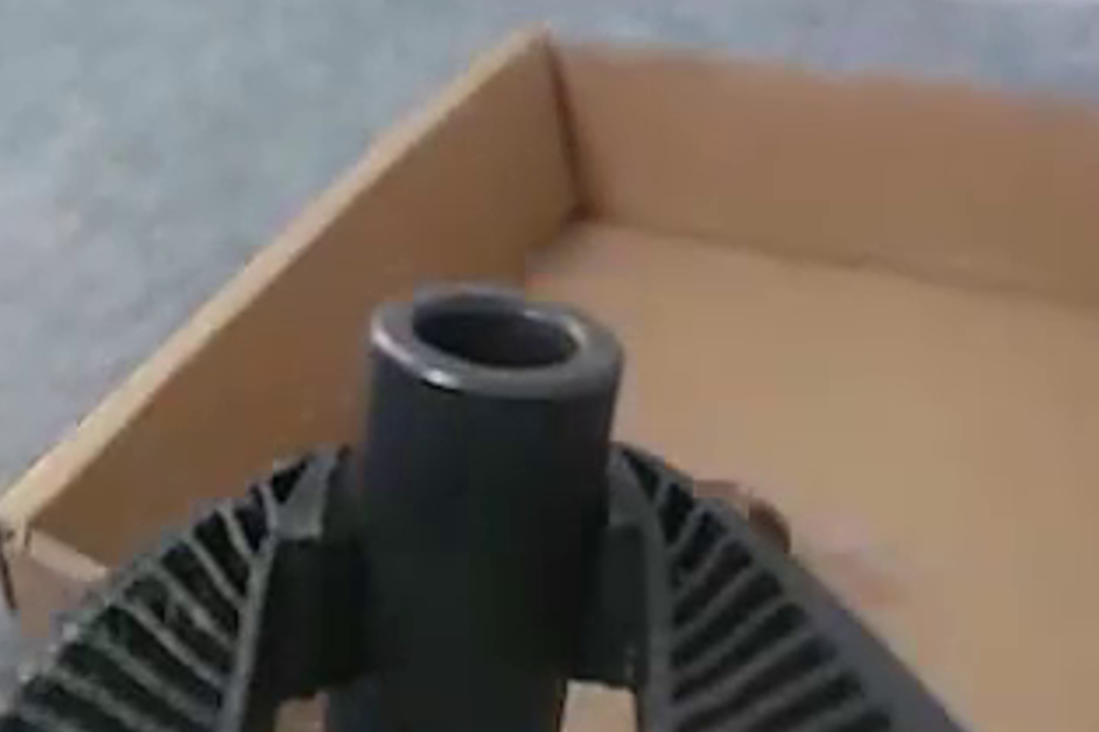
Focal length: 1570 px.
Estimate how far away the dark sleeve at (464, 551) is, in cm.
11.5
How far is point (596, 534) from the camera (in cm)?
11.6
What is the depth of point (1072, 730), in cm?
20.3
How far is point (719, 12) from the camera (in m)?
0.397
